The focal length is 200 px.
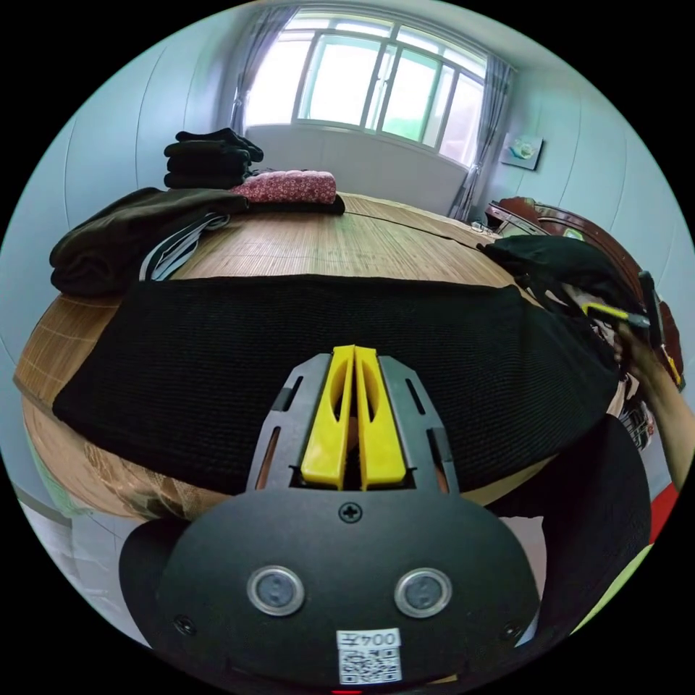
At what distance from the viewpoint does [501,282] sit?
553mm

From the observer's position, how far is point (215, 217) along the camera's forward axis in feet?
1.235

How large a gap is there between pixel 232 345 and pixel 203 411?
0.238ft

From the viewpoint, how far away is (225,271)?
0.958ft

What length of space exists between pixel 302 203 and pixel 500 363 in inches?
29.64

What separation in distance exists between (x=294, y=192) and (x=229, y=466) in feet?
2.549

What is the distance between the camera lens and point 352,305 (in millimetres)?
252

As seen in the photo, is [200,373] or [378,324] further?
[378,324]

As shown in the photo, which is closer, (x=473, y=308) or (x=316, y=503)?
(x=316, y=503)

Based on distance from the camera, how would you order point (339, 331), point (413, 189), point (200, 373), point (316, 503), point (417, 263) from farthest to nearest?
point (413, 189), point (417, 263), point (339, 331), point (200, 373), point (316, 503)

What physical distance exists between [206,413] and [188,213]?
0.407m

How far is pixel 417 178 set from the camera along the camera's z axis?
1850mm

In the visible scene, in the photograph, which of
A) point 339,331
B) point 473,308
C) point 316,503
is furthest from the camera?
point 473,308

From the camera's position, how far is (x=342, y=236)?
1.595 feet

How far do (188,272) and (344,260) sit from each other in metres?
0.294

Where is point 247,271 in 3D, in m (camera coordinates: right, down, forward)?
(-0.168, -0.138, 0.299)

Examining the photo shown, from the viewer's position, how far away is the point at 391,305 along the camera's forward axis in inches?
10.57

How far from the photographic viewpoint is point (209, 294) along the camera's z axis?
221mm

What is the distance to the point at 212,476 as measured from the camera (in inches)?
4.03

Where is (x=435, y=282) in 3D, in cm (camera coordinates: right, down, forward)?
(15.4, -12.9, 33.6)

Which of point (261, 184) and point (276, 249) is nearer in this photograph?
point (276, 249)

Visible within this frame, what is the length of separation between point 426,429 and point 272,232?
1.822 feet

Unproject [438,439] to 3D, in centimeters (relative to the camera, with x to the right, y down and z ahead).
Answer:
(3.5, 3.3, 7.2)
